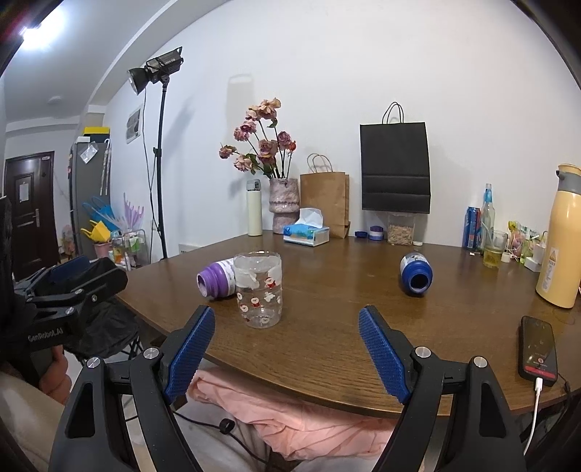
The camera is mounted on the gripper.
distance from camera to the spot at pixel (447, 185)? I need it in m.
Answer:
It's 0.685 metres away.
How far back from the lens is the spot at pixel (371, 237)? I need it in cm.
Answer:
That's 83.3 centimetres.
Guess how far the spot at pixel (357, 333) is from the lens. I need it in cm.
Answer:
It's 26.9 centimetres away.
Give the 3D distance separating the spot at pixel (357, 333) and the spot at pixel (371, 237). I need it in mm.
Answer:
Estimated: 631 millimetres.
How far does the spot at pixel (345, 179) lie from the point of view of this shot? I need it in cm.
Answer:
About 84.2 centimetres from the camera.
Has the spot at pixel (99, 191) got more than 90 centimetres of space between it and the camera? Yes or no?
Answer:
yes
